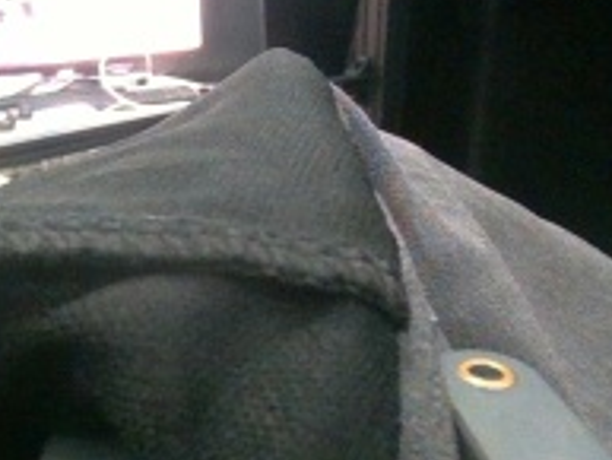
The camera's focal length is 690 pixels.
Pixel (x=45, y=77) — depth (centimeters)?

approximately 181 cm

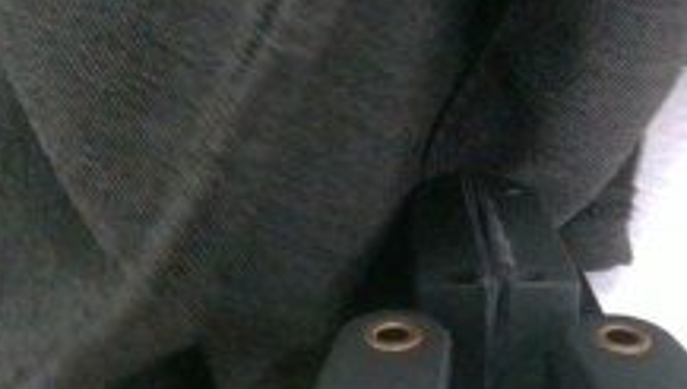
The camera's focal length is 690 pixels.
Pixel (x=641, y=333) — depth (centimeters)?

approximately 7 cm

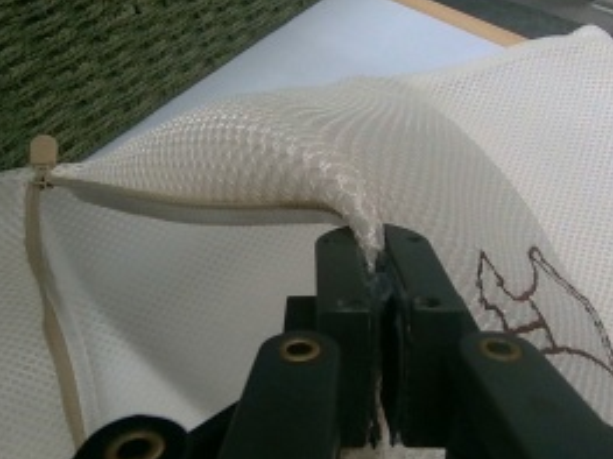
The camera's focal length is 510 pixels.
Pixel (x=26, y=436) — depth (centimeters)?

approximately 22 cm

